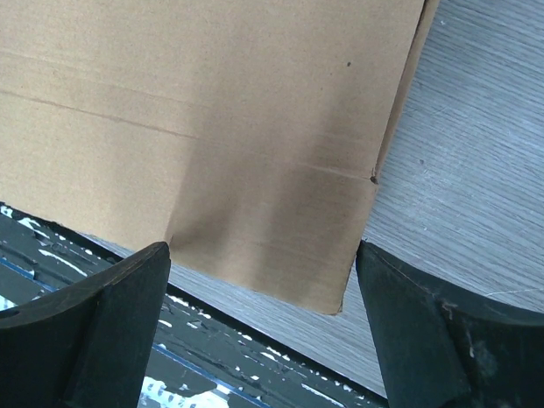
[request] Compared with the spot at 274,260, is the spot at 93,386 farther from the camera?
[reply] No
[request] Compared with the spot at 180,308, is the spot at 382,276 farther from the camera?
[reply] No
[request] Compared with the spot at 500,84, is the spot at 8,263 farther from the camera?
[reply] Yes
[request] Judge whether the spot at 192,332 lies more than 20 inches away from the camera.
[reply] No
